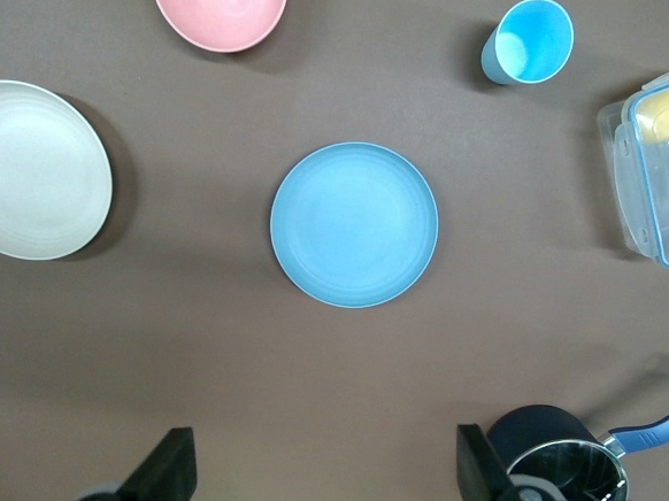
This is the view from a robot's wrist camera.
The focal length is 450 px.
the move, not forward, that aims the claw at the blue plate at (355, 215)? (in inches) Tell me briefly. Move the gripper 0.5 inches to the right and 3.2 inches up.
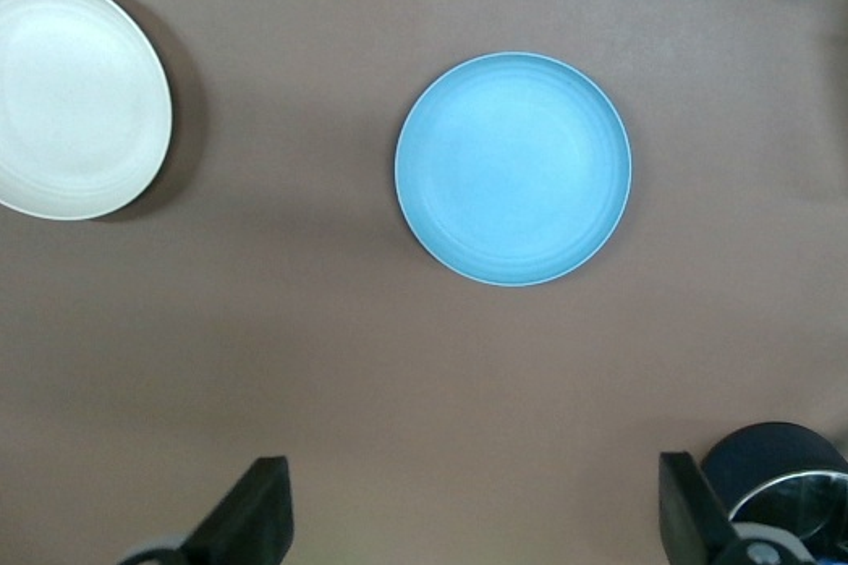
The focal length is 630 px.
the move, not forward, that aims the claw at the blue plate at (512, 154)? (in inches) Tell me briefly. Move the gripper 0.4 inches to the right and 3.3 inches up.
